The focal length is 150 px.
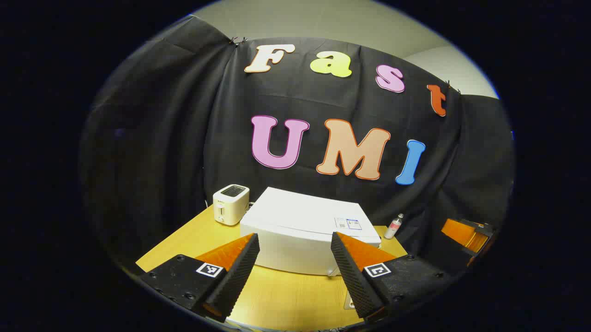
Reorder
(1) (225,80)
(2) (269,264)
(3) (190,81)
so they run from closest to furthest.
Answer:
1. (2) (269,264)
2. (3) (190,81)
3. (1) (225,80)

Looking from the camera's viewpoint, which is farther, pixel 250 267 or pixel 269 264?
pixel 269 264

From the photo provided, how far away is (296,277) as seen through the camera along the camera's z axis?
378mm

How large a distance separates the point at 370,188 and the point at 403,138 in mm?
357

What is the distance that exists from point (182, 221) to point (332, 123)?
1.084m

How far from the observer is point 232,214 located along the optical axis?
0.605m

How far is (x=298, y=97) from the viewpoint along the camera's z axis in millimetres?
692

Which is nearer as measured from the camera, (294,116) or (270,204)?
(270,204)

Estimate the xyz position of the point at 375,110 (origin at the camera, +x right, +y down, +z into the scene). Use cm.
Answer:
(40.6, -34.0, 61.5)

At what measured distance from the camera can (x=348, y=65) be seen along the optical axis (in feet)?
1.949

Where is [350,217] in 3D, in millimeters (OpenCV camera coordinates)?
(185, 183, 448)

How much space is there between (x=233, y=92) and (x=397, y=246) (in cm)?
141.1

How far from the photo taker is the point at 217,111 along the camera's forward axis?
0.758 meters

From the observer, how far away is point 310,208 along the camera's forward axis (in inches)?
19.03

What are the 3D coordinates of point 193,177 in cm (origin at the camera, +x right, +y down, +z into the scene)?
(-62.6, 5.9, 75.7)

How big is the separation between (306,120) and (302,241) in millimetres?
612

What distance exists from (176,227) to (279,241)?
75.3cm

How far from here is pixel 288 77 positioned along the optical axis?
26.93 inches

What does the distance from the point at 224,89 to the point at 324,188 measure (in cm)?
93.0

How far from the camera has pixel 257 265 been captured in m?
0.406

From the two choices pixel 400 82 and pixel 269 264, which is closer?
pixel 269 264

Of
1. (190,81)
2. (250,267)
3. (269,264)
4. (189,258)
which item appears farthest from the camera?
(190,81)

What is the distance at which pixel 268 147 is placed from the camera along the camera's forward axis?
0.783 meters
